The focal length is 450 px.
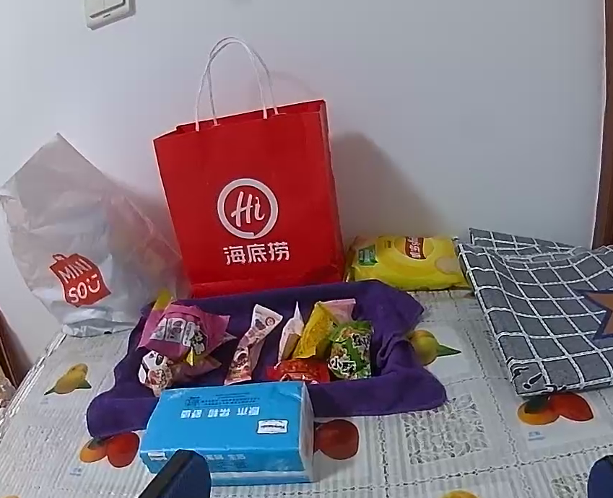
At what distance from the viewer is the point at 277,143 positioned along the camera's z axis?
0.55m

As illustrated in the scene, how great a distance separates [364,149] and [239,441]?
479 mm

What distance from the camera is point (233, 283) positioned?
646 mm

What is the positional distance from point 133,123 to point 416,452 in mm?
646

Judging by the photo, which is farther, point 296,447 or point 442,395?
point 442,395

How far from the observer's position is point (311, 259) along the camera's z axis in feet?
2.00

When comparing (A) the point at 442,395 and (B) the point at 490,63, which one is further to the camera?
(B) the point at 490,63

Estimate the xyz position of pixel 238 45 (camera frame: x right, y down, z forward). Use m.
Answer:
(-0.116, -0.315, 0.632)

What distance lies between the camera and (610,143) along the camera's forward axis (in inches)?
23.45

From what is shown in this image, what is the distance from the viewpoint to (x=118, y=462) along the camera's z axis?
416mm

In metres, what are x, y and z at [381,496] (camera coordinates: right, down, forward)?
(0.059, 0.211, 0.335)

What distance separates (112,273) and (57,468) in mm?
283

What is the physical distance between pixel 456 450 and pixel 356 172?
0.46 meters

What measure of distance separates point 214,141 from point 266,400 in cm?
33.6

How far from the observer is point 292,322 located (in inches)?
20.95

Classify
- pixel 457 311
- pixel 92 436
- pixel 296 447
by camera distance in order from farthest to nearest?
pixel 457 311 > pixel 92 436 > pixel 296 447

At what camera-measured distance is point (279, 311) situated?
62.3cm

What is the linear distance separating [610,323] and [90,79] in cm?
87.1

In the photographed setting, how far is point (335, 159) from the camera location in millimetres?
690

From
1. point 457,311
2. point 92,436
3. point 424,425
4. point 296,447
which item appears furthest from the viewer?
point 457,311

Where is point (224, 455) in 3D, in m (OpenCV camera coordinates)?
(-0.076, 0.170, 0.346)

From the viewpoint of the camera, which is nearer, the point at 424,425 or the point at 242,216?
the point at 424,425

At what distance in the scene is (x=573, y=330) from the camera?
457 millimetres
